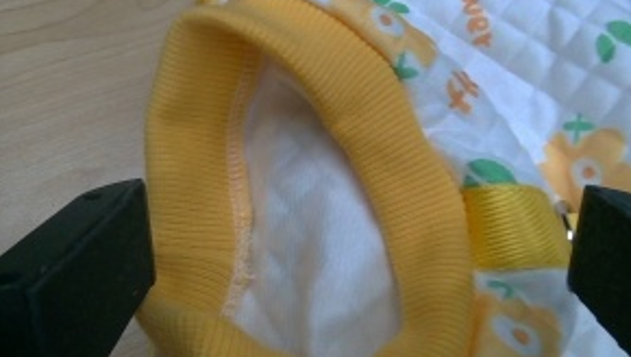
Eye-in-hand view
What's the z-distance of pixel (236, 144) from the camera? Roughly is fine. 12 centimetres
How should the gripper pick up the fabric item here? Pinch a fold of the cloth gently but firmly, and lift slowly so it doesn't slip or snag.
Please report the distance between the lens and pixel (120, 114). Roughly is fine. 15 centimetres
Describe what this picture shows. A close-up, slightly blurry view between two dark gripper fingers shows a soft white item printed with orange flowers and green leaves, its opening edged in ribbed yellow fabric, resting on a light wooden surface.
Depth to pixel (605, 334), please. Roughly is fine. 12 centimetres
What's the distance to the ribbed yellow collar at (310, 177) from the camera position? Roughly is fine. 12 centimetres
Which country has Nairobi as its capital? Kenya
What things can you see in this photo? A white quilted fabric item with a flower print, ribbed yellow trim and a yellow strap lies on a wooden surface, with dark gripper fingers at the sides.
